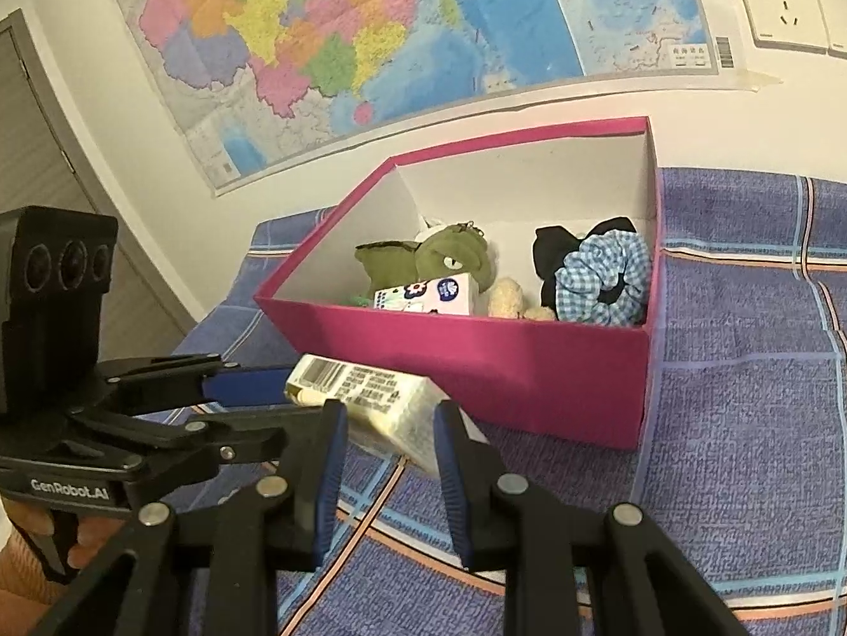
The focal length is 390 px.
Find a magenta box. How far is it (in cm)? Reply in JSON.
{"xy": [570, 380], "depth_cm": 17.2}
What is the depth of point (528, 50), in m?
0.288
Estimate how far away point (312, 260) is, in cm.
36.2
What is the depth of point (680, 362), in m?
0.209
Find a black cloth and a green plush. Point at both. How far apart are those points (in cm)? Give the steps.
Black cloth: pixel (553, 242), depth ≈ 29.3 cm
Green plush: pixel (457, 248), depth ≈ 31.8 cm
Difference in the image plane ≈ 7.5 cm
Depth difference = 31.8 − 29.3 = 2.5 cm
Total distance = √(difference in the image plane² + depth difference²) = √(7.5² + 2.5²) = 7.9 cm
